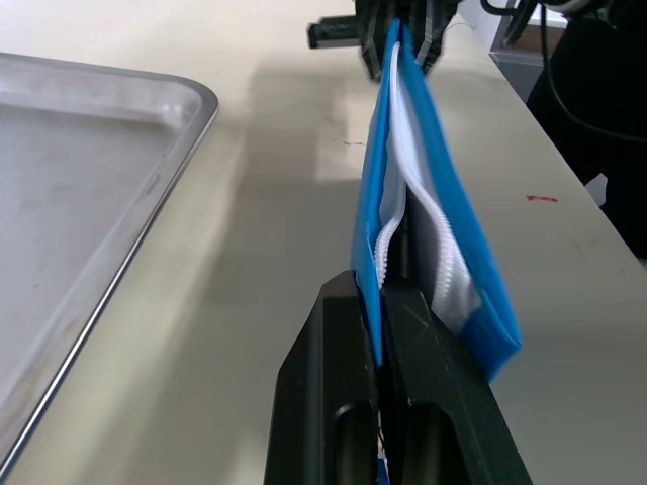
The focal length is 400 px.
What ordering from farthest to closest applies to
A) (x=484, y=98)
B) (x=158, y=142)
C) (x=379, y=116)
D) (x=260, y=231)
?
(x=484, y=98), (x=158, y=142), (x=260, y=231), (x=379, y=116)

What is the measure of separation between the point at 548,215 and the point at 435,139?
166mm

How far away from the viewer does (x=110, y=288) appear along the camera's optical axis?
0.524 ft

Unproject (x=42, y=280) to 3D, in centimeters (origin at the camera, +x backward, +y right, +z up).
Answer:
(-16.3, -11.7, -1.5)

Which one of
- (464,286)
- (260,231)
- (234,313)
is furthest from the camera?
(260,231)

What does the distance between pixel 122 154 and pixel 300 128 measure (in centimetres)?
11.5

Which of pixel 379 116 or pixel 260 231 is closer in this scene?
pixel 379 116

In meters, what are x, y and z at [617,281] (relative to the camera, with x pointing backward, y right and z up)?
(-0.197, 0.146, -0.019)

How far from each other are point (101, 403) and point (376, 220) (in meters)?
0.112

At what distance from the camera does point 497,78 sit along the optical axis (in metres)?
0.388

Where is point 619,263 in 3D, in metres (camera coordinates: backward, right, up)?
(-0.207, 0.155, -0.010)

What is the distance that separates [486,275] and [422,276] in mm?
15

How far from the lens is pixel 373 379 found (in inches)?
2.35

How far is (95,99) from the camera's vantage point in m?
0.276

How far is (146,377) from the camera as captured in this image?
14.0 cm

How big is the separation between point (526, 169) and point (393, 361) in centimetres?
25.0

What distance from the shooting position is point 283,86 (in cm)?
32.6

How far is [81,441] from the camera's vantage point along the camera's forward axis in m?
0.123

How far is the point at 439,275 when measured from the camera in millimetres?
76

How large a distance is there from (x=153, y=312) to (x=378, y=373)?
0.122 metres

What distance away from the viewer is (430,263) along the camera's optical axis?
8.1cm

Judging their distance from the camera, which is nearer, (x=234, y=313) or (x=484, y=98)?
(x=234, y=313)
